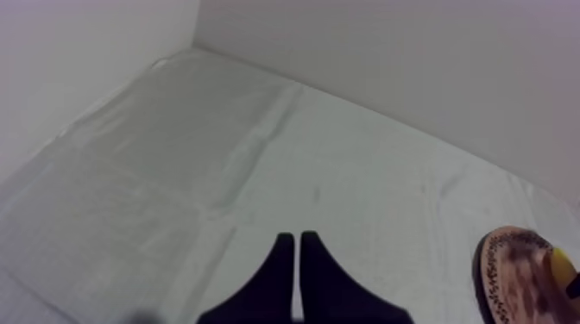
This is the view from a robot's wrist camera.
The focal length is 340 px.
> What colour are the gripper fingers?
The gripper fingers are black.
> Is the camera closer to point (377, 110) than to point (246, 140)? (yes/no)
no
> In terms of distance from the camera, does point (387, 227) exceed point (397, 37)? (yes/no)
no
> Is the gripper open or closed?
Nearly closed, with a narrow gap.
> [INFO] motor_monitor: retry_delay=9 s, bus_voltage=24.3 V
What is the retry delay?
The retry delay is 9 s.
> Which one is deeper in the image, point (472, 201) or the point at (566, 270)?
point (472, 201)
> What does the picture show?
A mostly empty pale surface beside plain walls, with dark gripper fingers at the bottom edge and a round brown patterned item with something yellow on it at the right.
